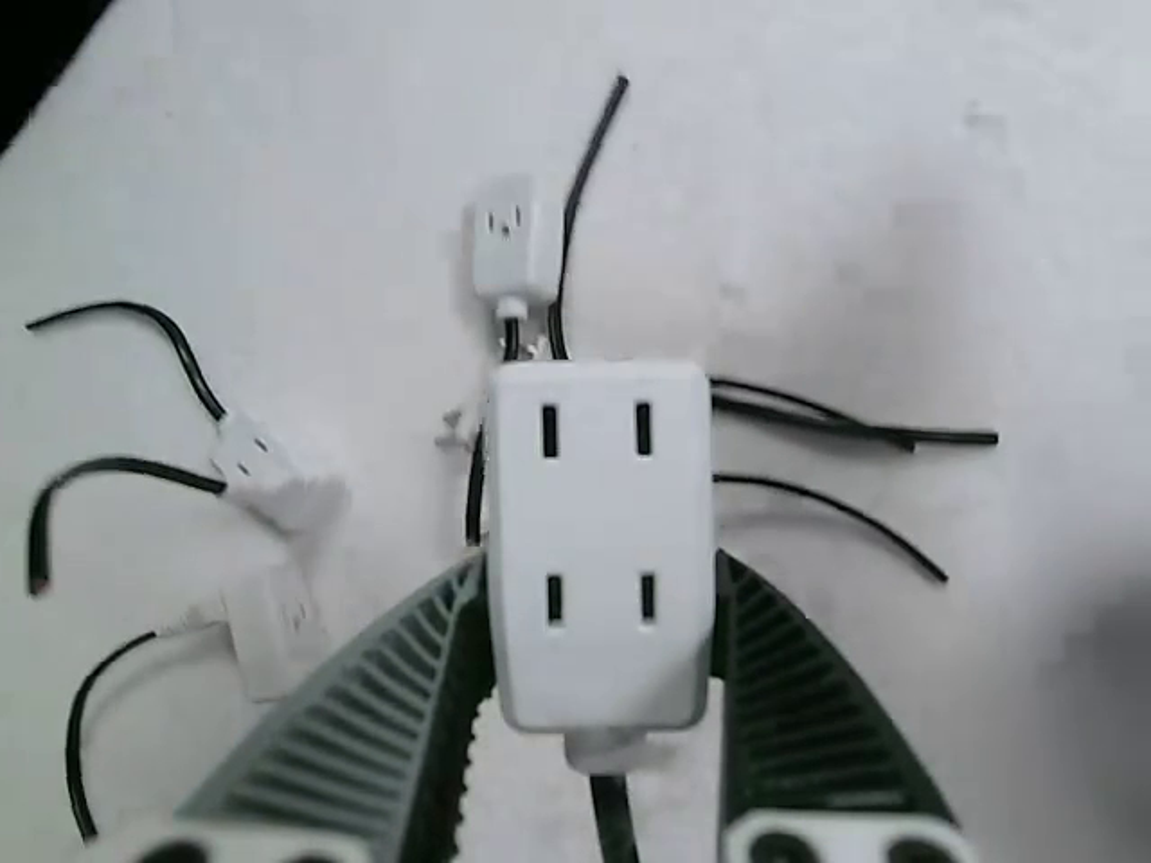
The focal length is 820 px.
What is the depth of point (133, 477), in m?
0.333
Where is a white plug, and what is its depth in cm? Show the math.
Location: (517, 229)
Edge pixels: (517, 175), (517, 317)
Span in the image = 317 - 175 = 142 px
Physical span ≈ 5.0 cm
Depth = focal length × physical span / span in the image = 820 × 5.0 / 142 = 28.9 cm
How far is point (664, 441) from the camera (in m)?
0.109
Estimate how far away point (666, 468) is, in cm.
10.9
